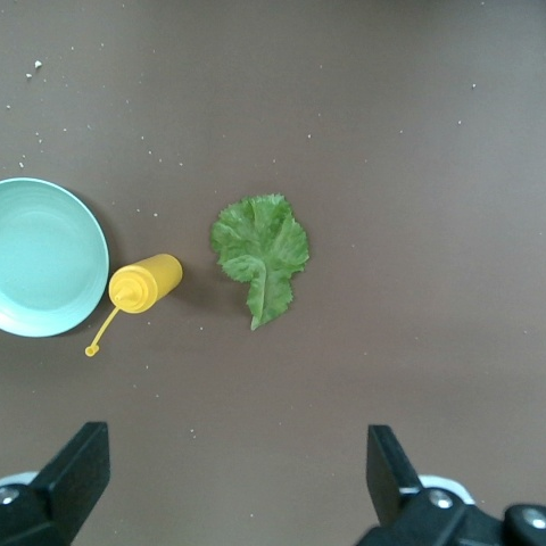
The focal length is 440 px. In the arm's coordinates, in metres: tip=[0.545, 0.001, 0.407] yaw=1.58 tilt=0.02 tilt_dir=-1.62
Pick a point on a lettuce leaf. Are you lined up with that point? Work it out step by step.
Lettuce leaf: at (259, 241)
Where the gripper would land: (264, 285)
Offset right in the image ~ -0.005 m
Offset up in the image ~ 0.056 m
Image right, in the arm's axes = (cos(yaw), sin(yaw)) = (cos(1.58), sin(1.58)) = (-0.009, 1.000)
Image up, in the arm's axes = (-sin(yaw), cos(yaw)) = (-1.000, -0.009)
Move = offset right * image right + offset up * image up = -0.005 * (-0.009, 1.000) + 0.056 * (-1.000, -0.009) = (-0.056, -0.006) m
Target = tip + move = (0.545, 0.001) + (-0.056, -0.006) = (0.489, -0.005) m
Length of the move = sqrt((-0.056)**2 + (-0.006)**2) = 0.056 m
Lined up (within 0.02 m)? 0.056 >= 0.02, so no
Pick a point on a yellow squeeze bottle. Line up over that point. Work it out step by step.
Yellow squeeze bottle: at (140, 283)
Where the gripper would land: (264, 285)
Offset right in the image ~ -0.115 m
Offset up in the image ~ 0.022 m
Image right, in the arm's axes = (cos(yaw), sin(yaw)) = (cos(1.58), sin(1.58)) = (-0.009, 1.000)
Image up, in the arm's axes = (-sin(yaw), cos(yaw)) = (-1.000, -0.009)
Move = offset right * image right + offset up * image up = -0.115 * (-0.009, 1.000) + 0.022 * (-1.000, -0.009) = (-0.021, -0.115) m
Target = tip + move = (0.545, 0.001) + (-0.021, -0.115) = (0.524, -0.114) m
Length of the move = sqrt((-0.021)**2 + (-0.115)**2) = 0.117 m
Lined up before moving (within 0.02 m)? 0.117 >= 0.02, so no
